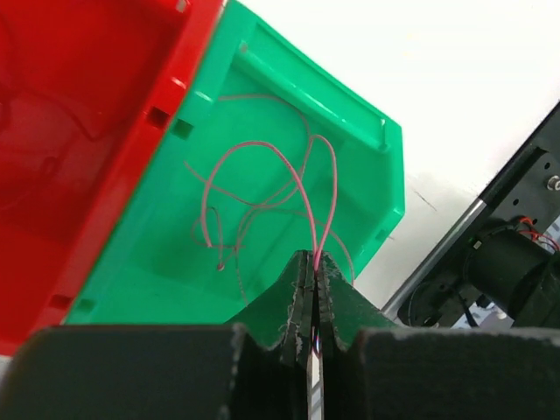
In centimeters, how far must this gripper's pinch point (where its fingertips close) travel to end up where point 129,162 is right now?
8.2

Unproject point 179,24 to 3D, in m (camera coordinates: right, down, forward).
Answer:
(-0.041, -0.077, 0.160)

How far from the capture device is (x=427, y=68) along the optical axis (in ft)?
0.814

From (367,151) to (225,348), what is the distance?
0.204 m

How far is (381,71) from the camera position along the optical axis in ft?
0.796

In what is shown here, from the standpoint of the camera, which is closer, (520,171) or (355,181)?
(355,181)

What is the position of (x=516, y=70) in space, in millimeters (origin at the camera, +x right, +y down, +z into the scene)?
(177, -105, 262)

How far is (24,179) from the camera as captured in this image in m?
0.213

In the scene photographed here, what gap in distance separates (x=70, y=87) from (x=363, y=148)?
0.519ft

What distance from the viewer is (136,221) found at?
6.39 inches

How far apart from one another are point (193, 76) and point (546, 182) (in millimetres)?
323

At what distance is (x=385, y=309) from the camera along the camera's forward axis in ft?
1.148

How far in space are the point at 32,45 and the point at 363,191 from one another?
0.179 meters

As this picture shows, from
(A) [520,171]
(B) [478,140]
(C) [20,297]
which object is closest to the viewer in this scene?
(C) [20,297]

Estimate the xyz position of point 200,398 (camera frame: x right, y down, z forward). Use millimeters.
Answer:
(-6, 14, 28)

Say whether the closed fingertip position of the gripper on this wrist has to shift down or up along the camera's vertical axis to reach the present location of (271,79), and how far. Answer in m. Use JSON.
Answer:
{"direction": "up", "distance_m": 0.084}

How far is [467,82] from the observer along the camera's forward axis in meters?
0.259

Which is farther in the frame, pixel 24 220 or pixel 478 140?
pixel 478 140

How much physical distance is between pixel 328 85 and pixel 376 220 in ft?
0.254

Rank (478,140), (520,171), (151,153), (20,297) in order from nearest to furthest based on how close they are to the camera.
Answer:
(151,153) < (20,297) < (478,140) < (520,171)

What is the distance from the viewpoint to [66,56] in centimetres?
19.2

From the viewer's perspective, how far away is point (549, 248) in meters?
0.328

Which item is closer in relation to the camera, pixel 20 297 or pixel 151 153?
pixel 151 153

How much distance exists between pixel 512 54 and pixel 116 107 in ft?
0.873

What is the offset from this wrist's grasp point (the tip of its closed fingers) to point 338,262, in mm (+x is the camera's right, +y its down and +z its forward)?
(19, 9, 65)

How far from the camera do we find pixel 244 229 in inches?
10.40

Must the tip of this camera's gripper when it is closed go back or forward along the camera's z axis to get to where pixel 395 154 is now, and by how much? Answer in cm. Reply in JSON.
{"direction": "forward", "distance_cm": 6.3}
